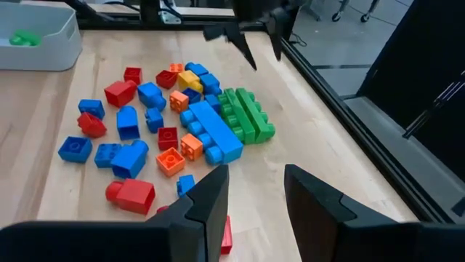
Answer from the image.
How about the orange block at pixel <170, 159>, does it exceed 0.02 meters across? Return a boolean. True
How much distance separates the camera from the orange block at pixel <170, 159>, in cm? Approximately 36.8 centimeters.
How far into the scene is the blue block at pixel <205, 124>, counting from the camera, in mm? Approximately 407 millimeters.
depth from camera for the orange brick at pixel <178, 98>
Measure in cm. Approximately 44.1 centimeters.
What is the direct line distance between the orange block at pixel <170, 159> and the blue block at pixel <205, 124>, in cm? Approximately 8.5 centimeters.
